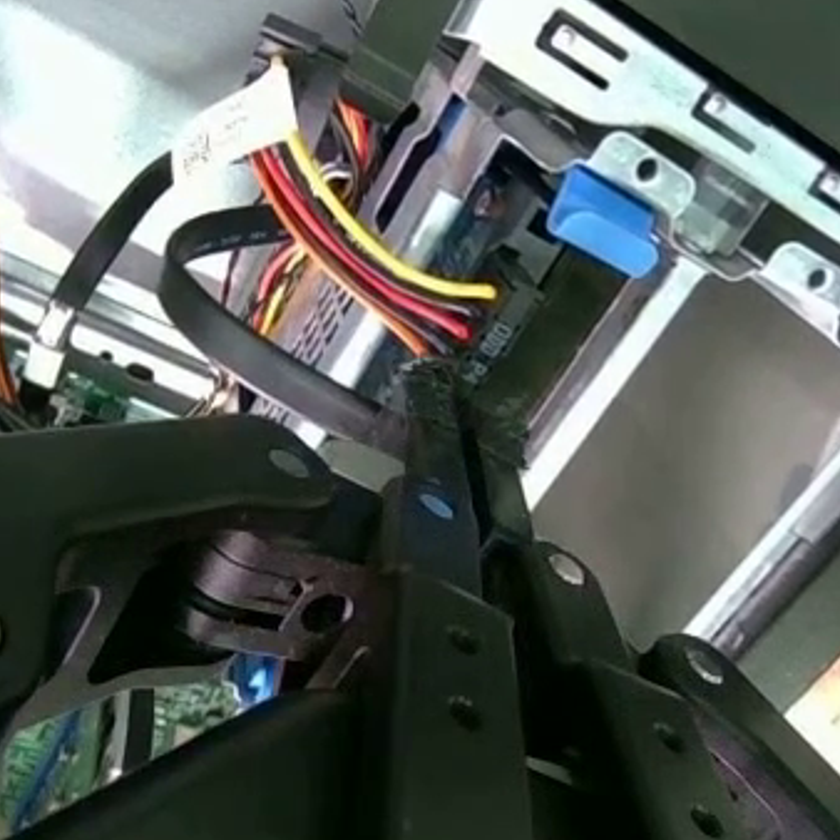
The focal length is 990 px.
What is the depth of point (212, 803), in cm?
7.3
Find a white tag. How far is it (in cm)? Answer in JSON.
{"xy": [249, 120], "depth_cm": 15.9}
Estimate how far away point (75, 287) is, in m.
0.24
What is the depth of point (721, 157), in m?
0.14
